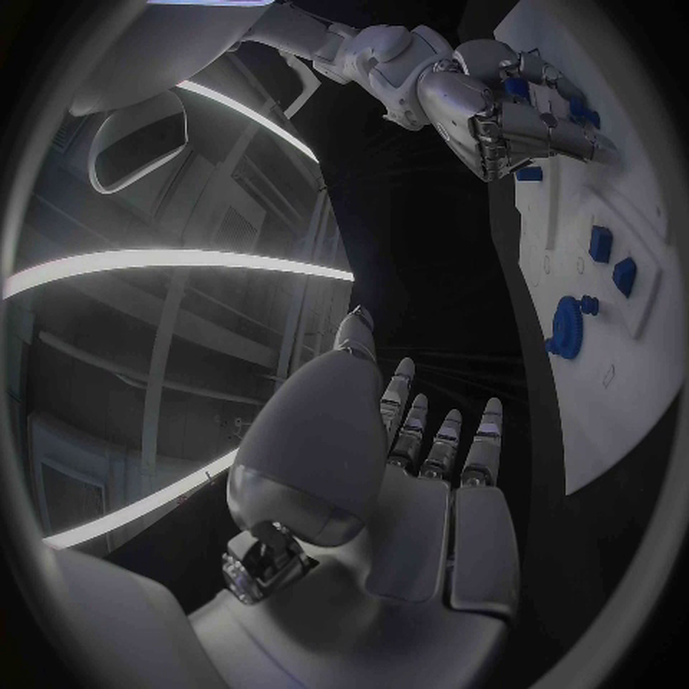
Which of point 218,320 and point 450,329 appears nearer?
point 450,329

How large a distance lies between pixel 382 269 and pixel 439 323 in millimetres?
648

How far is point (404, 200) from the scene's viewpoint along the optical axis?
1.172 metres

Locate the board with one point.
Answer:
[603,373]

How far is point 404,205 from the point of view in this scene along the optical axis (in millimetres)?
1190

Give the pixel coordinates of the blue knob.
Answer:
(569, 326)

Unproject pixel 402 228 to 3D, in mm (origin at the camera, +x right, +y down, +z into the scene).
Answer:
(399, -678, 1277)

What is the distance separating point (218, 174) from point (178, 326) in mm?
1687

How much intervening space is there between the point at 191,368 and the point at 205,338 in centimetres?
32.3

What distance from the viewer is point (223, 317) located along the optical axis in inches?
79.54

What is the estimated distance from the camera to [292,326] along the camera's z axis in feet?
8.930

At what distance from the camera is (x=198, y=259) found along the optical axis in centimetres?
118.8

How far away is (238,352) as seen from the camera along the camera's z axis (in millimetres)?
2106

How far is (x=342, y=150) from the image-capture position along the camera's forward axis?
1.242m

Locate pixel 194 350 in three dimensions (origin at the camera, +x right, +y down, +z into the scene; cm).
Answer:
(-169.6, 4.7, 175.1)

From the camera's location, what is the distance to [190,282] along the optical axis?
165.1cm

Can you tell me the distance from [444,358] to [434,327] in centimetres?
22.5
